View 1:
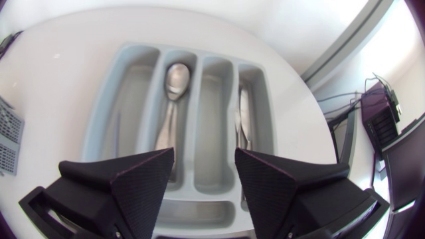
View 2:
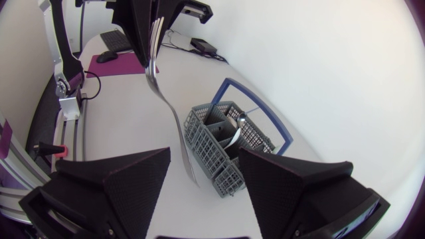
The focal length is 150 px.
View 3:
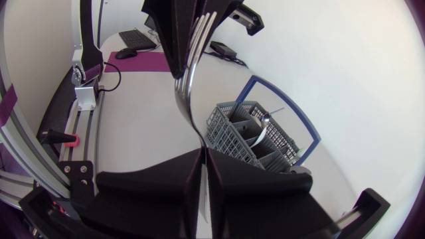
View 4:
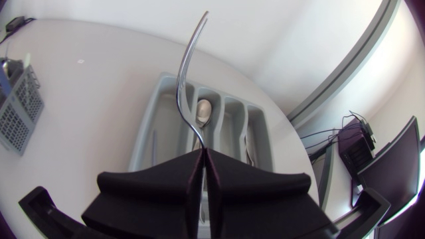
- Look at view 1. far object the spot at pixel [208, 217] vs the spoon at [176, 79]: the spoon at [176, 79]
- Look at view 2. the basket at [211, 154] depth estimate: 0.33 m
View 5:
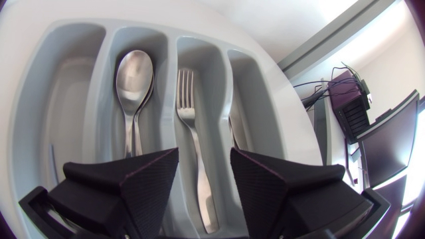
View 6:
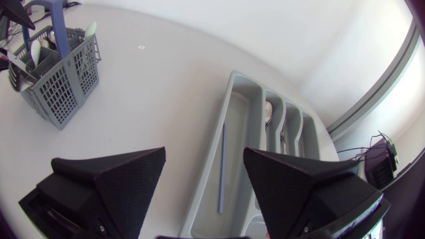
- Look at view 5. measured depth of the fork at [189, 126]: 0.17 m
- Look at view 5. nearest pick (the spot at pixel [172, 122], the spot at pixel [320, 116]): the spot at pixel [172, 122]
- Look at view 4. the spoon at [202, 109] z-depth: 0.35 m
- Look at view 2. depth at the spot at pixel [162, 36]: 0.11 m
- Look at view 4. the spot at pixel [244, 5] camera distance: 0.44 m
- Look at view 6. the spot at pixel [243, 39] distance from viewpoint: 0.56 m
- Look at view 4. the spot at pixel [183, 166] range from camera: 0.07 m
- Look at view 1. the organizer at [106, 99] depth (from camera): 0.20 m
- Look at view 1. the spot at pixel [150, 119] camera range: 0.19 m
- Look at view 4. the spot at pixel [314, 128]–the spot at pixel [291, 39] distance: 0.65 m
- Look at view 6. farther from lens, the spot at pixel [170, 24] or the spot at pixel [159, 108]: the spot at pixel [170, 24]
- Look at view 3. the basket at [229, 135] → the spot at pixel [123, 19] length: 2.70 m
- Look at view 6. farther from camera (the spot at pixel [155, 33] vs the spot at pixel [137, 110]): the spot at pixel [155, 33]
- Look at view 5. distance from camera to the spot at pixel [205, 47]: 0.17 m
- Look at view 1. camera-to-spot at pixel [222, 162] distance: 0.22 m
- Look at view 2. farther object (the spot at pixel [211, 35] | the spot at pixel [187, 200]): the spot at pixel [211, 35]
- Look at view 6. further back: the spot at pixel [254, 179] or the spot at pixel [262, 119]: the spot at pixel [262, 119]
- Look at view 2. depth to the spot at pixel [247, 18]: 0.86 m
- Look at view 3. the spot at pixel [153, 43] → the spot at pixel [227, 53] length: 0.53 m
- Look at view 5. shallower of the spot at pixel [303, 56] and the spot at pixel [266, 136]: the spot at pixel [266, 136]
